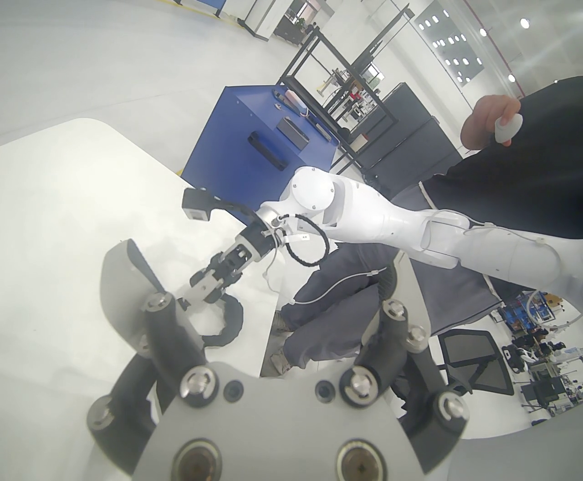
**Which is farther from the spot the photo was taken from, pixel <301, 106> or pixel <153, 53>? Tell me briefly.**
Pixel <153, 53>.

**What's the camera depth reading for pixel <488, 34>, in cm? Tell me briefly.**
It's 397 centimetres away.

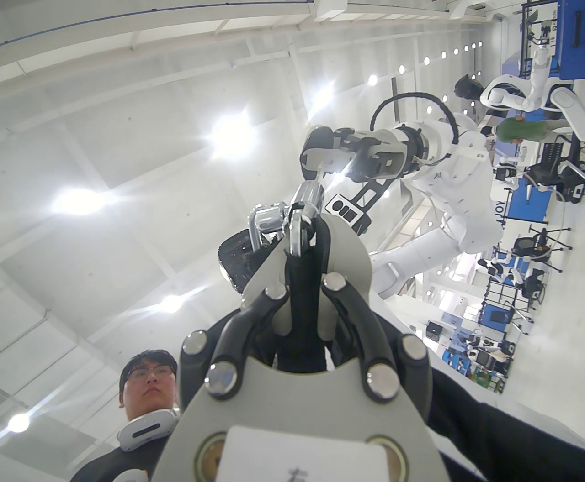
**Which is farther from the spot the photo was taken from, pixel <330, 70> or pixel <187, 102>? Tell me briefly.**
Pixel <330, 70>.

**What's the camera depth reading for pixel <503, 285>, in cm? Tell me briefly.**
It's 388 centimetres away.

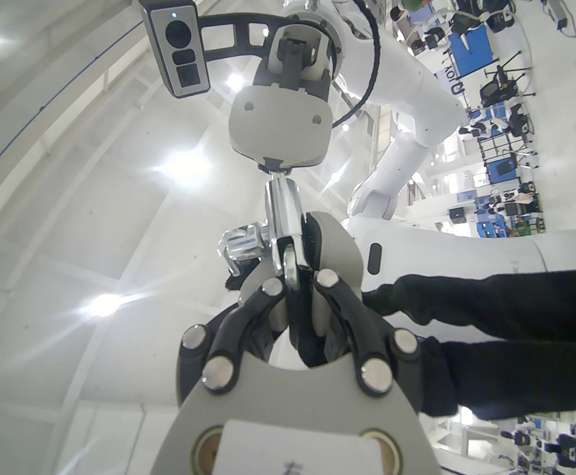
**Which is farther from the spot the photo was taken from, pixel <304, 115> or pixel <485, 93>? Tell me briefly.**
Pixel <485, 93>.

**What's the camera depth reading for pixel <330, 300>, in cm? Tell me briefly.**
It's 8 centimetres away.

